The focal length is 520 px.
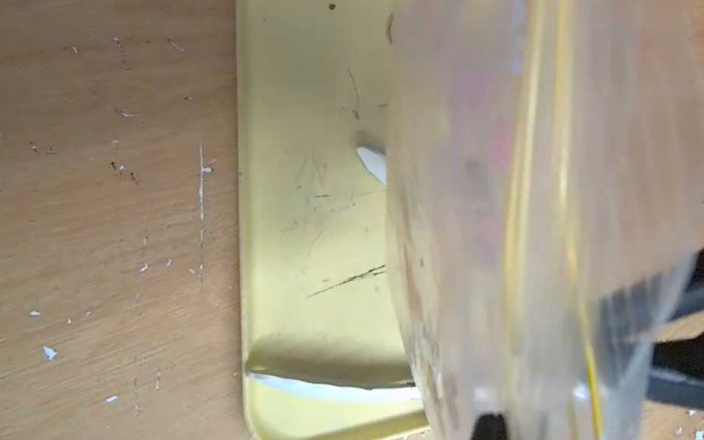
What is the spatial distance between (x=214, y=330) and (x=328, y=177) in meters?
0.106

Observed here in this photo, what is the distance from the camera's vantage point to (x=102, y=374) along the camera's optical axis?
1.102ft

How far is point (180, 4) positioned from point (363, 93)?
130mm

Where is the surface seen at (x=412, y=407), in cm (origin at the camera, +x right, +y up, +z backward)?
(4.3, -11.1, -35.1)

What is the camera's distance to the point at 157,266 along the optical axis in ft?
1.139

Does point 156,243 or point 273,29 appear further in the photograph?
point 273,29

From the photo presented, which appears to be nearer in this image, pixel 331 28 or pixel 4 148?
pixel 4 148

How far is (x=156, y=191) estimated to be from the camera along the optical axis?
354mm

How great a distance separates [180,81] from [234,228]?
0.317 ft

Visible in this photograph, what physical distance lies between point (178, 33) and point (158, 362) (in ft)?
0.621

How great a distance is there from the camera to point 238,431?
1.110ft

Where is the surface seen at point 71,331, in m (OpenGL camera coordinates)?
(-0.140, -0.051, -0.338)

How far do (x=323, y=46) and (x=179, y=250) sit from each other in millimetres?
155

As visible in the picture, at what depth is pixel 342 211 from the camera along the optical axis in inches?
14.32

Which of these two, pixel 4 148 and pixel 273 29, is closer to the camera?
pixel 4 148

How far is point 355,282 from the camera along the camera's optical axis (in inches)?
14.08

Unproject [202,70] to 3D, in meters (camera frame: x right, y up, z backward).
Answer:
(-0.092, 0.093, -0.370)

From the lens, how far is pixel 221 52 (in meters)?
0.373

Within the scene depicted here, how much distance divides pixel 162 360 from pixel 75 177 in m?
0.110

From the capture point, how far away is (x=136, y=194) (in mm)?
352

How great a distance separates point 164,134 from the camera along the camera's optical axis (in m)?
0.361
